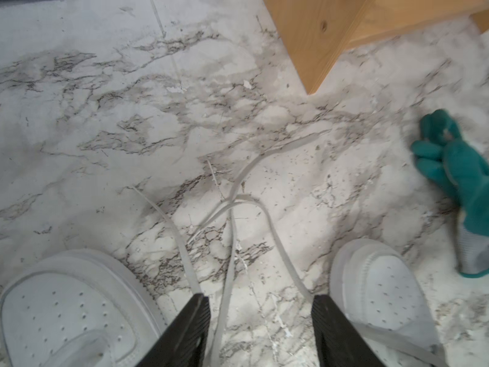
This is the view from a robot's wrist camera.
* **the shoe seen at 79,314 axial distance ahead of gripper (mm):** 31
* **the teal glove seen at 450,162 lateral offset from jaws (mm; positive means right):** 234
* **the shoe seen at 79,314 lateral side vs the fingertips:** left
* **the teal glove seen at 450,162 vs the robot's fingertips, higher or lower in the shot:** higher
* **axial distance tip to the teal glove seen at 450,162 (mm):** 176
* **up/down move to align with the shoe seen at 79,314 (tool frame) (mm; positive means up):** -55
